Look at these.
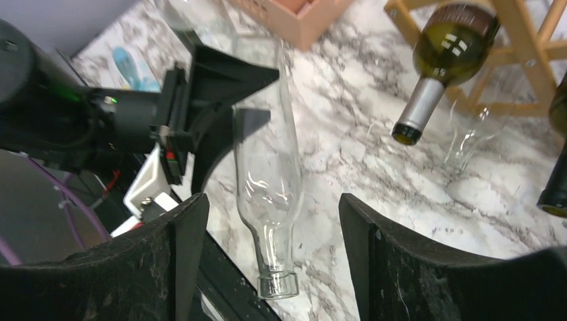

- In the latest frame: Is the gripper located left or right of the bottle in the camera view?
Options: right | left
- left
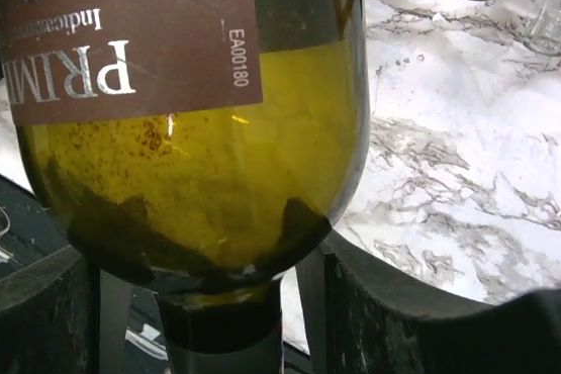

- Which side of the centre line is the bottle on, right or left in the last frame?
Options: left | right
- left
